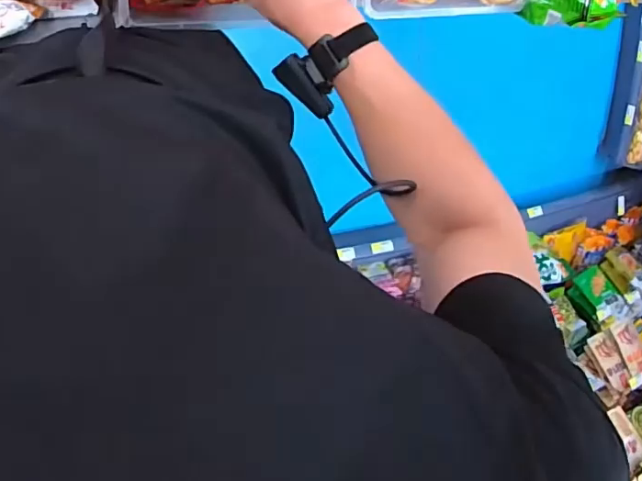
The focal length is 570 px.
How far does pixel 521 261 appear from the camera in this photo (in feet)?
1.401

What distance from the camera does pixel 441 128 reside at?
0.463 metres

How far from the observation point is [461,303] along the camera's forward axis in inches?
15.37

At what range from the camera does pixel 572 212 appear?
2.490 meters

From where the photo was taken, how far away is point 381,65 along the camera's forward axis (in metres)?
0.494

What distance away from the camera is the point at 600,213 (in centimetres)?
252.0
